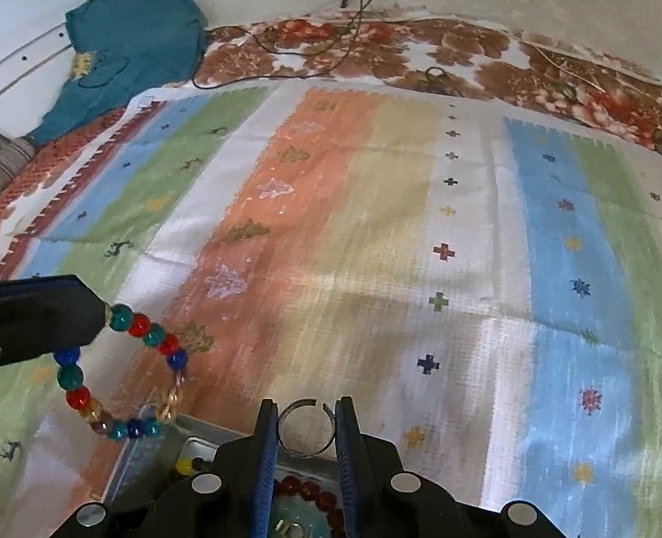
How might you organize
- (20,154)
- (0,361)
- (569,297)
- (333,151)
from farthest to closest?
(20,154), (333,151), (569,297), (0,361)

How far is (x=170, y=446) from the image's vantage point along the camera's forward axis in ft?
0.71

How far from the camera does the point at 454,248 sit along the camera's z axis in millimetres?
341

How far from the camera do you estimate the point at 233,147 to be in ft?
1.61

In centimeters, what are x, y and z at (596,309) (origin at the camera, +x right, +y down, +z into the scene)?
(24.6, 2.8, 28.9)

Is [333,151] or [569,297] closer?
[569,297]

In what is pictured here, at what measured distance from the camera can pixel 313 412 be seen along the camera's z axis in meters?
0.26

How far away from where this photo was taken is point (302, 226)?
379 mm

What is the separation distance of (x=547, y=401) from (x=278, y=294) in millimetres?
237

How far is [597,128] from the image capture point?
52.5 cm

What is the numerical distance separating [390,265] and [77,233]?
391mm

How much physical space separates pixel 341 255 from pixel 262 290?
7.8 centimetres

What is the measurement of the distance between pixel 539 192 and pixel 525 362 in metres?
0.23

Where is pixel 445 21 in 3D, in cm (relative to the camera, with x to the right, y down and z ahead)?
(25.8, -56.2, 69.4)

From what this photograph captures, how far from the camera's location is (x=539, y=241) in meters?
0.34

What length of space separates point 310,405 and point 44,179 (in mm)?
658

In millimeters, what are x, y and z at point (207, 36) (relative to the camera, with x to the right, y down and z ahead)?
(-308, -627, 830)

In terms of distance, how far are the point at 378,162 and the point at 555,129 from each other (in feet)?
1.08

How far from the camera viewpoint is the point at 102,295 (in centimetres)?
33.9

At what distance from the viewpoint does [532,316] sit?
28.8 cm

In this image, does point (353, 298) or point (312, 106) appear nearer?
point (353, 298)

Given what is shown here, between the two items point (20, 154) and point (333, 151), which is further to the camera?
point (20, 154)

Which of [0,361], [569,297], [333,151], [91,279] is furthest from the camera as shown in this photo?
[333,151]
